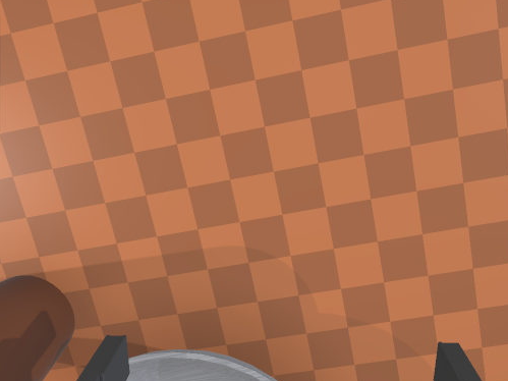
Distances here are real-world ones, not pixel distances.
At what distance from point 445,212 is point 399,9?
10.6 centimetres

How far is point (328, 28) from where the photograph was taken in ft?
0.781

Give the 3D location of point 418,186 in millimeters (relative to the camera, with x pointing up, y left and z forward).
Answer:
(2, -88, 248)

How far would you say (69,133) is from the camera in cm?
26.5

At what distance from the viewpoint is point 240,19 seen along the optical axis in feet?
0.795

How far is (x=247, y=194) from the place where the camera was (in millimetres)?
260

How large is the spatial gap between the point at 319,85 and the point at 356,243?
87 mm

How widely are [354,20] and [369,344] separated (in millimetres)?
178

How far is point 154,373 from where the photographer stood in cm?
27.7

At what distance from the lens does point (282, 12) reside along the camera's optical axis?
239mm

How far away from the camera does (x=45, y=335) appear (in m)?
0.252

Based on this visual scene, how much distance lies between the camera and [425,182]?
24.7 centimetres

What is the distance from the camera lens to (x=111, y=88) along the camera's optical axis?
0.257 metres

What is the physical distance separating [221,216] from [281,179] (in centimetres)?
4.0

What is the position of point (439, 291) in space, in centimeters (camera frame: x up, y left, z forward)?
(-5.7, -10.3, 25.8)

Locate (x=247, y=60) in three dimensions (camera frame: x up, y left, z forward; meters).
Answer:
(0.066, 0.003, 0.246)
